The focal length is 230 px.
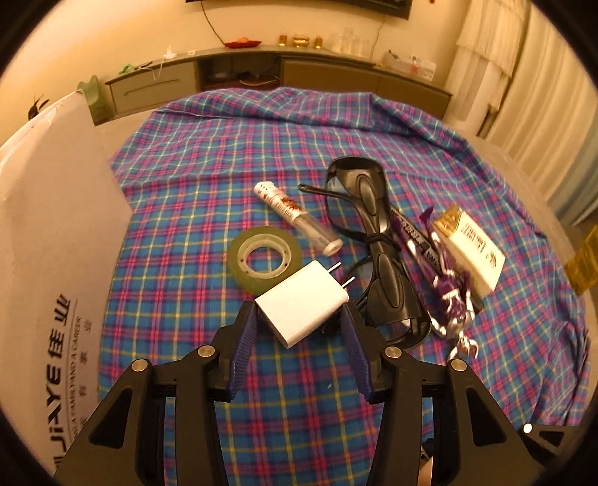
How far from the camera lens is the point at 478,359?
11.4 cm

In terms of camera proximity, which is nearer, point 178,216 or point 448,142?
point 178,216

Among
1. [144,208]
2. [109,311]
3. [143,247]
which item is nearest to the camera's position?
[109,311]

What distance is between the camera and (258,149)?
0.224 m

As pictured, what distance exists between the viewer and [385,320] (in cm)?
10.8

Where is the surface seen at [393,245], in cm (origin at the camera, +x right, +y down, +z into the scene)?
(6.1, -0.2, 13.4)

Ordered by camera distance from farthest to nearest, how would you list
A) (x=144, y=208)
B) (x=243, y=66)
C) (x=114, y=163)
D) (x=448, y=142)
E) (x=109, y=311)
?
(x=243, y=66)
(x=448, y=142)
(x=114, y=163)
(x=144, y=208)
(x=109, y=311)

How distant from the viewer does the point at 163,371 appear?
64 mm

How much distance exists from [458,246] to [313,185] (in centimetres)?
13.2

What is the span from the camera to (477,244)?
145 millimetres

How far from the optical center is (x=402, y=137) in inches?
11.19

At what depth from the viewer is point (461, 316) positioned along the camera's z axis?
0.114m

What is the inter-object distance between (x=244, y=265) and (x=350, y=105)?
0.263 metres

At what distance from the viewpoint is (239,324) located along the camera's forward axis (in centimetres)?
9.3

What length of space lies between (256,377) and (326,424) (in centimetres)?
4.7

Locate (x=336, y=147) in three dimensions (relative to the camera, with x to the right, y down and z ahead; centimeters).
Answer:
(4.6, -11.2, 24.0)

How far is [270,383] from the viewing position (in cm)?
10.8

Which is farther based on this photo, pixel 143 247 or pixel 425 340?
pixel 143 247

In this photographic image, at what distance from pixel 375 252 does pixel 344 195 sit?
45 millimetres

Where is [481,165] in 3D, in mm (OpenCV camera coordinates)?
(264, -118, 233)

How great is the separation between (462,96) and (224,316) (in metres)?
1.863

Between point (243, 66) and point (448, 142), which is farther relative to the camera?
point (243, 66)

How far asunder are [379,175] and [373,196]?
0.062 ft
